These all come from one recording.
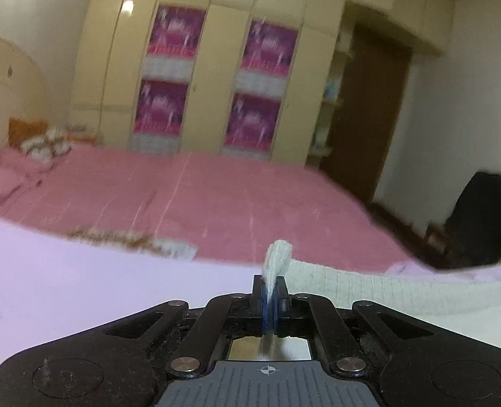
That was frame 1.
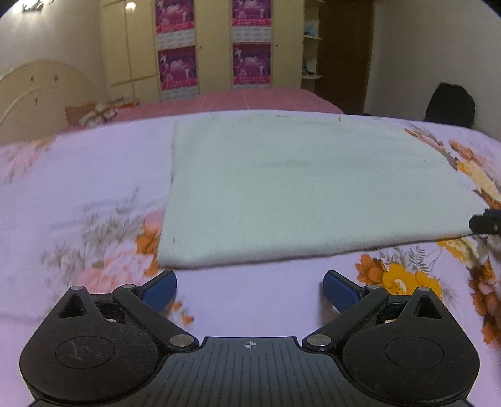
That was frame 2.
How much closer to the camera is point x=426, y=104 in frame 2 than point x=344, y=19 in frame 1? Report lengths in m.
0.4
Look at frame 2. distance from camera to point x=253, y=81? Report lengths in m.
2.0
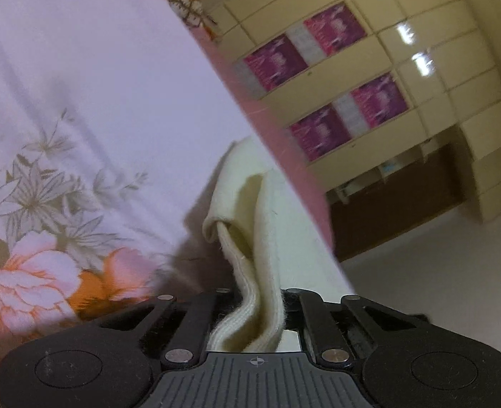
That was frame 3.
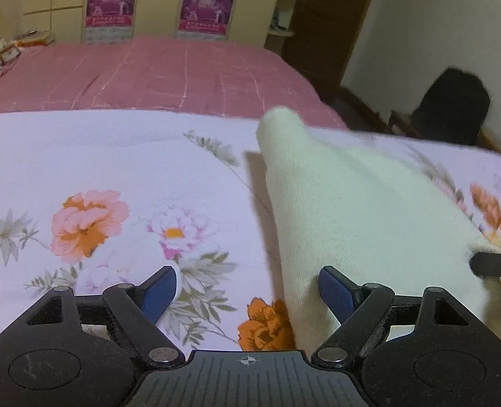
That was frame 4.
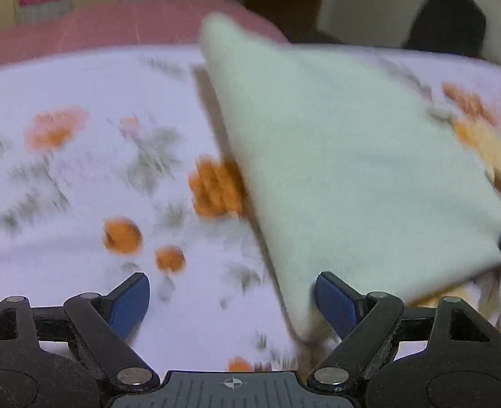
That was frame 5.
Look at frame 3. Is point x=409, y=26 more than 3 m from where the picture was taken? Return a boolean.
false
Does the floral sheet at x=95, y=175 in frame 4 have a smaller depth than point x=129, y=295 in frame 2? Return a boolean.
false
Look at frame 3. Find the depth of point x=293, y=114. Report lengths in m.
2.2
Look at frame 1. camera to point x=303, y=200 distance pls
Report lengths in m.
1.3
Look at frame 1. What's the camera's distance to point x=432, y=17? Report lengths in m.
1.9
